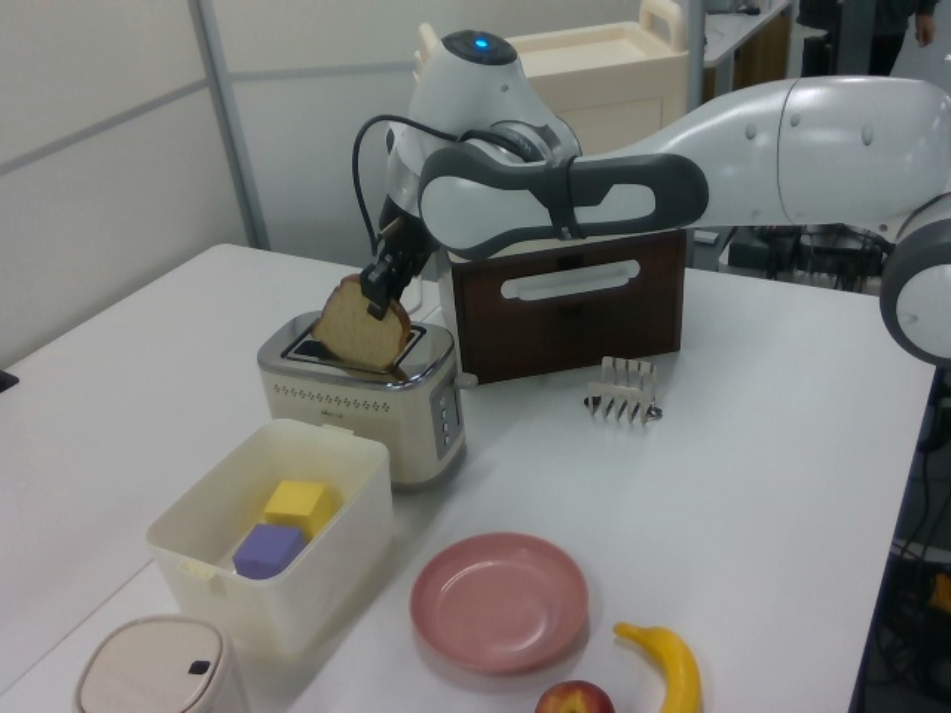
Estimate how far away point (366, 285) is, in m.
0.992
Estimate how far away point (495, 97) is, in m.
0.817
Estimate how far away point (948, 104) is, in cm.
62.7
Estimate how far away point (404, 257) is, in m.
0.987
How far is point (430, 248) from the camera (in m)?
0.966
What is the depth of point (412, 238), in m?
0.949
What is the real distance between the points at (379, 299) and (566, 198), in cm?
33.9
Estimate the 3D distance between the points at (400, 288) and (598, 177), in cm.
41.1
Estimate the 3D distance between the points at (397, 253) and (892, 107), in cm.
50.9
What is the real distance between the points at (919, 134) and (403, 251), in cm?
52.3
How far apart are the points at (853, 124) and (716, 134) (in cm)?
9.5
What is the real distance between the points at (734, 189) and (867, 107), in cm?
10.4
